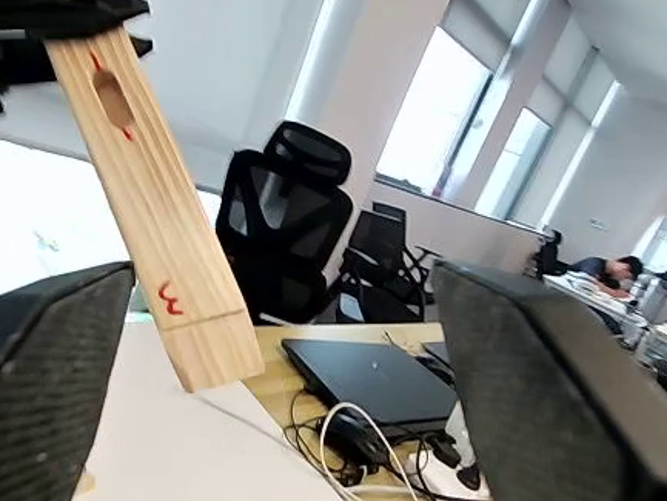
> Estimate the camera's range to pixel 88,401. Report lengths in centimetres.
about 7.9 centimetres
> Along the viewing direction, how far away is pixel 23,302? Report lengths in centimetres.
about 6.8 centimetres
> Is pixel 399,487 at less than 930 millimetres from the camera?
yes
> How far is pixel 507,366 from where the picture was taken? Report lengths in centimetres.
about 7.6 centimetres
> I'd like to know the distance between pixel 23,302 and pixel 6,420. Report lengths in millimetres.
about 18 millimetres
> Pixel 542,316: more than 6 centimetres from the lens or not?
yes
